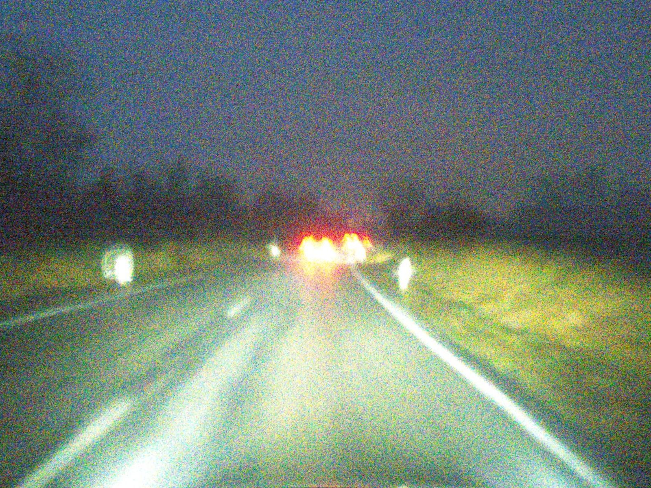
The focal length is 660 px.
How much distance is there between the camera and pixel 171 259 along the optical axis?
37897mm

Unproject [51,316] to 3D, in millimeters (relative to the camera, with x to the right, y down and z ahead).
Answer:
(-5564, 1406, 13304)

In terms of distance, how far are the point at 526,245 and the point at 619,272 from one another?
31.5 feet

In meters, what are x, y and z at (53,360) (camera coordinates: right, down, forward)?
(-3.45, 1.40, 8.31)

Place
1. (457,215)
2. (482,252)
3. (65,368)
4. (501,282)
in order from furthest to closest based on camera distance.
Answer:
(457,215), (482,252), (501,282), (65,368)

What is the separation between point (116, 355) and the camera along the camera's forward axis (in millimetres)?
8743

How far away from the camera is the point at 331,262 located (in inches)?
1774

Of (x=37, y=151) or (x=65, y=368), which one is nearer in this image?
(x=65, y=368)

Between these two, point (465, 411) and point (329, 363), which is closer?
point (465, 411)

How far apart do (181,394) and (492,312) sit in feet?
37.8

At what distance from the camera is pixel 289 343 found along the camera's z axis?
1012cm

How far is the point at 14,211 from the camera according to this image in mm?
26463

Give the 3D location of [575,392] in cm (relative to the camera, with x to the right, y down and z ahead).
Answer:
(266, 151, 703)

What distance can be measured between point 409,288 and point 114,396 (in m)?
16.0

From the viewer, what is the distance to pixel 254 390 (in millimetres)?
6602

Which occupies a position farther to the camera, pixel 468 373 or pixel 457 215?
pixel 457 215

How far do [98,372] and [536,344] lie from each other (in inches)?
275

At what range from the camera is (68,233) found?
2888 centimetres

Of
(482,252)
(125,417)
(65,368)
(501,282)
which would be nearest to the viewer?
(125,417)

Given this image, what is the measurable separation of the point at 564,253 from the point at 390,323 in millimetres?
10285

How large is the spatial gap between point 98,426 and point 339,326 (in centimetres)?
708

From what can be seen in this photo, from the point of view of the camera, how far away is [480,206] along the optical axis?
103 feet

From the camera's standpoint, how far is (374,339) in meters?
10.5
